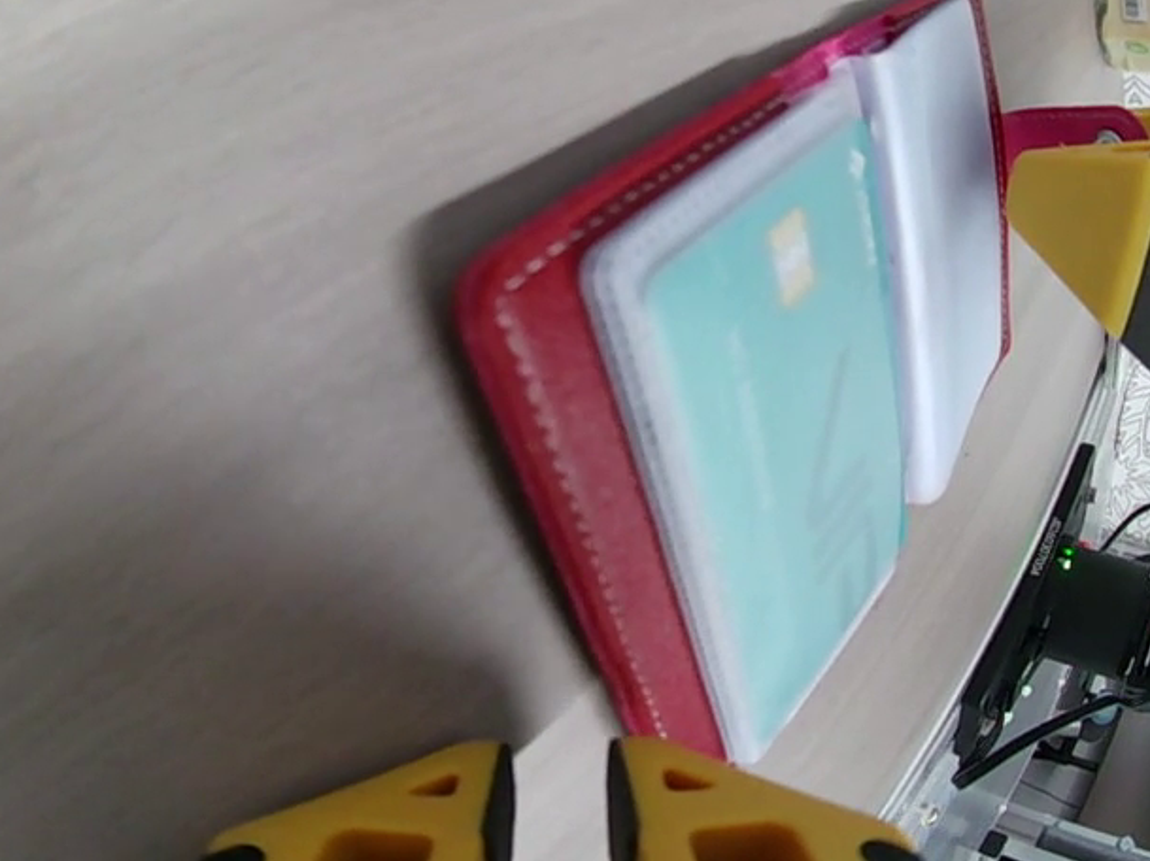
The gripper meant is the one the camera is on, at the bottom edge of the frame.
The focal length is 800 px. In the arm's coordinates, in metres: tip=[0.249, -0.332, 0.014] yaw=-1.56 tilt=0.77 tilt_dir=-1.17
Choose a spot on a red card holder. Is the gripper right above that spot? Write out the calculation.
Red card holder: at (520, 314)
Where the gripper would land: (518, 771)
Gap right in the picture ≈ -0.006 m
Gap up in the picture ≈ 0.059 m
Picture right, in the arm's axes = (cos(yaw), sin(yaw)) = (cos(-1.56), sin(-1.56)) = (0.011, -1.000)
Picture up, in the arm's axes = (-sin(yaw), cos(yaw)) = (1.000, 0.011)
Move = gap right × picture right + gap up × picture up = -0.006 × (0.011, -1.000) + 0.059 × (1.000, 0.011) = (0.059, 0.007) m
New position = tip + move = (0.249, -0.332) + (0.059, 0.007) = (0.308, -0.325) m
Length of the move = √(0.059² + 0.007²) = 0.059 m
Lined up (within 0.02 m)? 0.059 ≥ 0.02, so no
